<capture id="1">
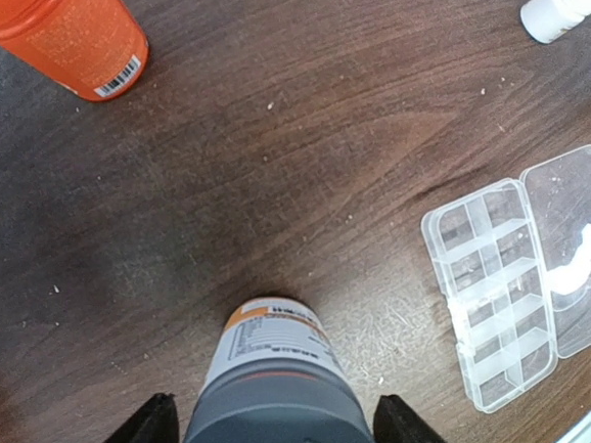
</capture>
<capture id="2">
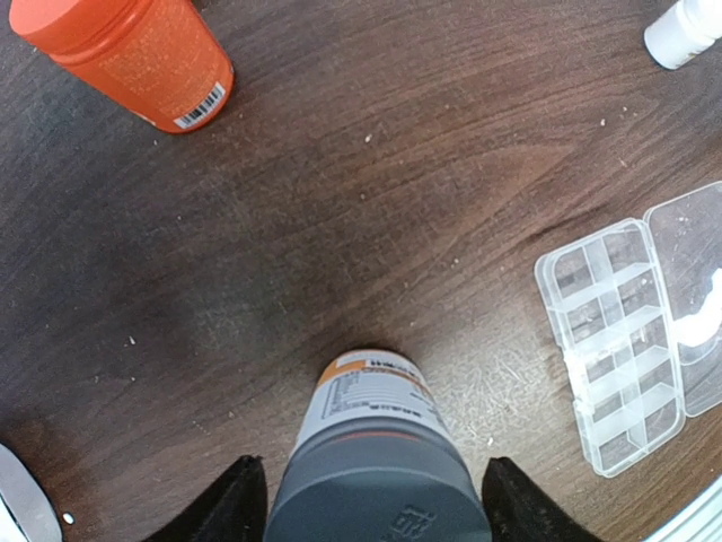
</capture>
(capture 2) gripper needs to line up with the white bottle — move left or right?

Right.

